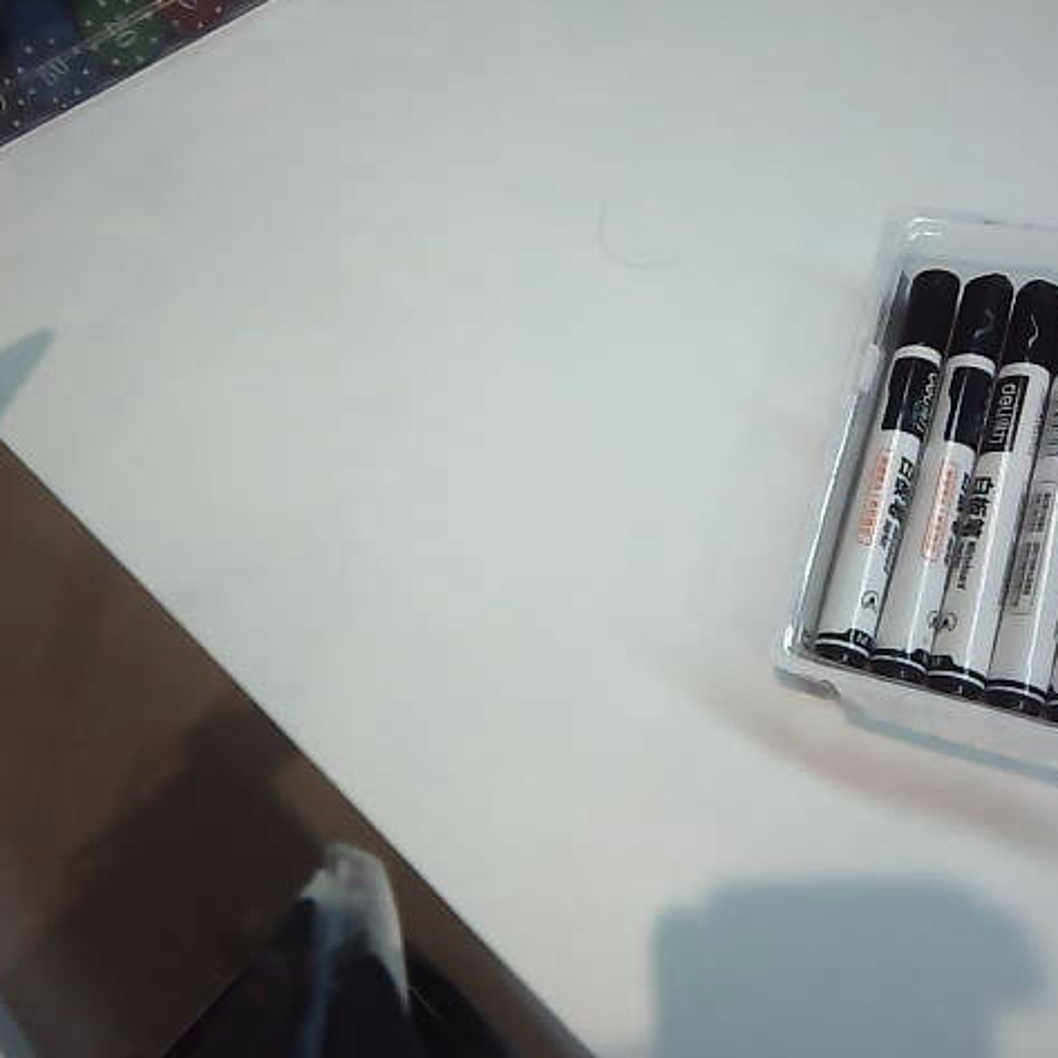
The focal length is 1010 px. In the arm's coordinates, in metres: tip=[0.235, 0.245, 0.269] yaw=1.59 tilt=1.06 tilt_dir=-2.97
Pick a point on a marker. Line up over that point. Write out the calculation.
Marker: pixel (875, 515)
Spot straight below the gripper: (620, 1021)
Error right in the picture ≈ 0.092 m
Error up in the picture ≈ 0.141 m
Picture right, in the arm's axes = (cos(yaw), sin(yaw)) = (cos(1.59), sin(1.59)) = (-0.019, 1.000)
Picture up, in the arm's axes = (-sin(yaw), cos(yaw)) = (-1.000, -0.019)
Move = error right × picture right + error up × picture up = 0.092 × (-0.019, 1.000) + 0.141 × (-1.000, -0.019) = (-0.143, 0.089) m
Goal = tip + move = (0.235, 0.245) + (-0.143, 0.089) = (0.092, 0.334) m
Length of the move = √((-0.143)² + 0.089²) = 0.168 m
Lined up to begin with (within 0.02 m)? 0.168 ≥ 0.02, so no
